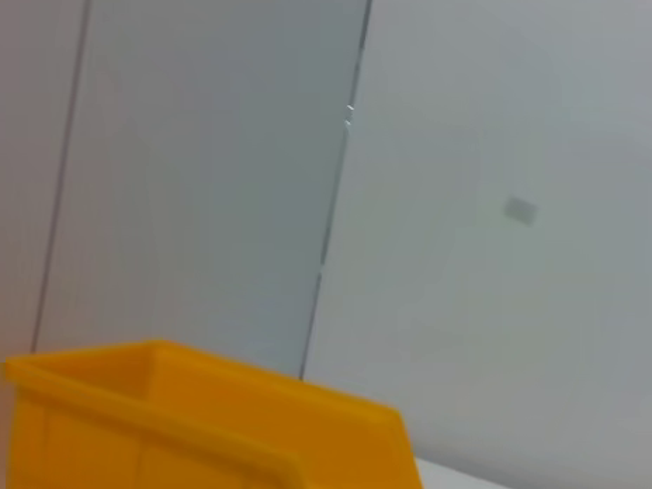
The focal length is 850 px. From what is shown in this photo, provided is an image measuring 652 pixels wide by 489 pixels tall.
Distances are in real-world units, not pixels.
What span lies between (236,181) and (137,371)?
22.1 centimetres

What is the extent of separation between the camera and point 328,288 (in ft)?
3.000

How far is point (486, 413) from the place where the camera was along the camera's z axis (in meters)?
0.851

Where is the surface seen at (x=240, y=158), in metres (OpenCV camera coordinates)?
(-0.072, -0.074, 0.733)

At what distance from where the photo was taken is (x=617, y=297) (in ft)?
2.643

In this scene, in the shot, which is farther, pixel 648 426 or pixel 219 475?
pixel 648 426

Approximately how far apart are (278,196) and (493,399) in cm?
29.5

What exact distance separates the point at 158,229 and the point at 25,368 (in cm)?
20.3

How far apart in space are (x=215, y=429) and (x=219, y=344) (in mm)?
348

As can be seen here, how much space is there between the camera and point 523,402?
838 millimetres

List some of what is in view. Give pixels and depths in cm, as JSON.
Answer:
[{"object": "trash can", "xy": [184, 468], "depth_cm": 42.5}]

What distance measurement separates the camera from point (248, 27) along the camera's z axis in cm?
70.7

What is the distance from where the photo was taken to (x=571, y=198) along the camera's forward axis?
2.693ft

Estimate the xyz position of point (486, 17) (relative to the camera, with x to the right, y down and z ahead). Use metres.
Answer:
(0.160, -0.225, 0.850)

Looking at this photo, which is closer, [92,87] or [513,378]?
[92,87]

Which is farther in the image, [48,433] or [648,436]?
[648,436]

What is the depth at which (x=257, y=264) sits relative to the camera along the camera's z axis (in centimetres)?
79.6

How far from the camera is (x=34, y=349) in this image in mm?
558
